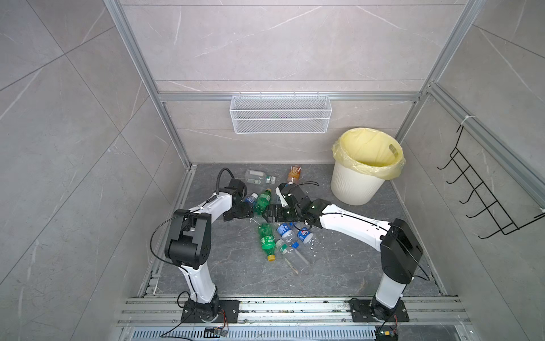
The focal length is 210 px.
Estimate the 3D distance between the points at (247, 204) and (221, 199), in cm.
25.2
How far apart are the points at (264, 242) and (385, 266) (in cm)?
48.2
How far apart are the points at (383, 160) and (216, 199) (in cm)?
81.2
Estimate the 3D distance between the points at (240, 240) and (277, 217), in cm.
28.3
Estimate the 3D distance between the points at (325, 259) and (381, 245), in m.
0.454
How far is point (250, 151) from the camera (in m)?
1.209
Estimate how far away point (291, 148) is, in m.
1.187
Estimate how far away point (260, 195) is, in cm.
103.4
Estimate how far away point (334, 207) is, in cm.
60.3
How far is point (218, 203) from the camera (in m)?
0.622
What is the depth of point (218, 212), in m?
0.622
